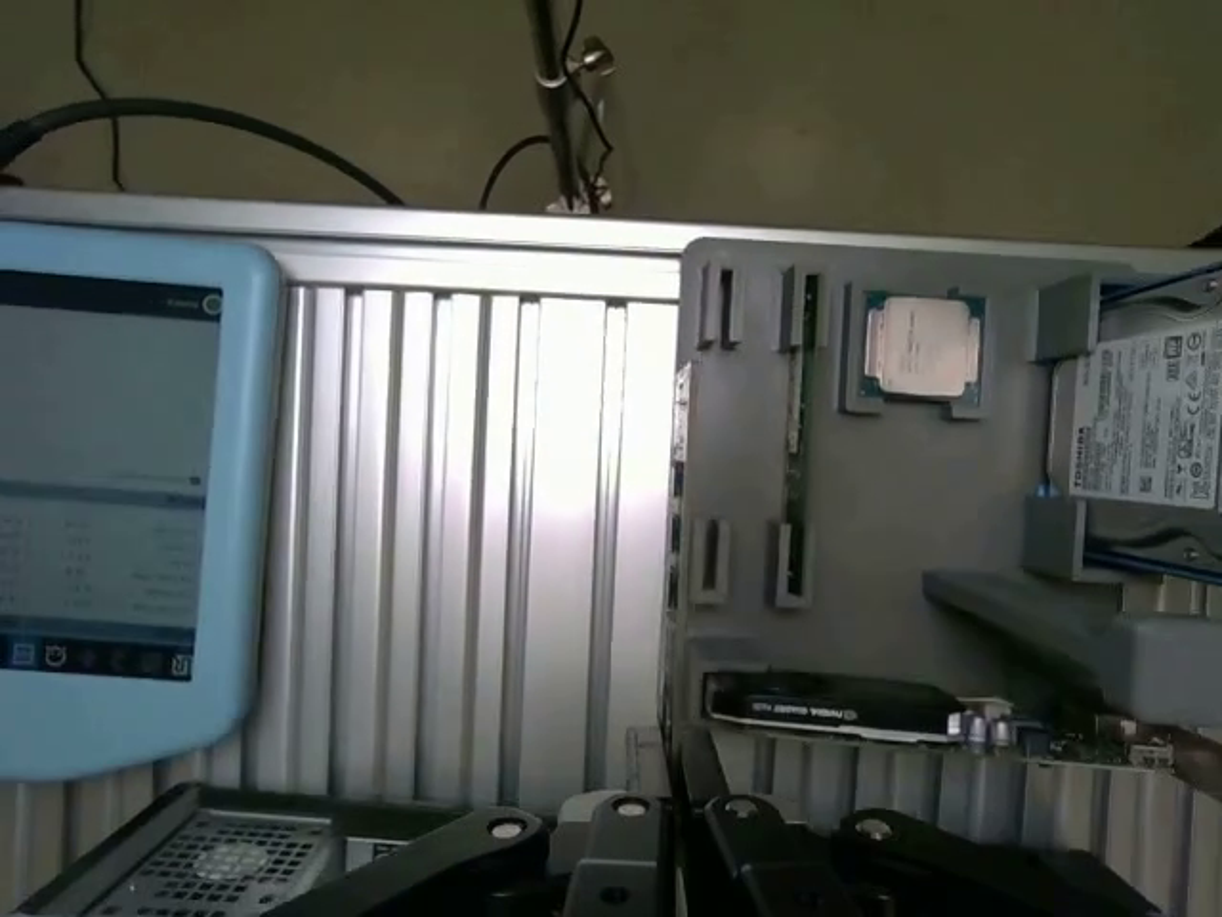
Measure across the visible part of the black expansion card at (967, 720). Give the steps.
Physical size ≈ 16.2 cm
Opposite edges: (703, 693), (1172, 742)
Apparent size = √((1172 - 703)² + (742 - 693)²) = 472 px
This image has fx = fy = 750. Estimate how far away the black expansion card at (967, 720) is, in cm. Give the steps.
Distance = focal length × physical size / apparent size = 750 × 16.2 / 472 = 25.7 cm
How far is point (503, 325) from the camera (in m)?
0.343
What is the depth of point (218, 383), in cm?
30.6
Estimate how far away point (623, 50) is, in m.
1.188
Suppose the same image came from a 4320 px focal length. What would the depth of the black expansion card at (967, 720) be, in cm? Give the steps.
Distance = focal length × physical size / apparent size = 4320 × 16.2 / 472 = 148.3 cm
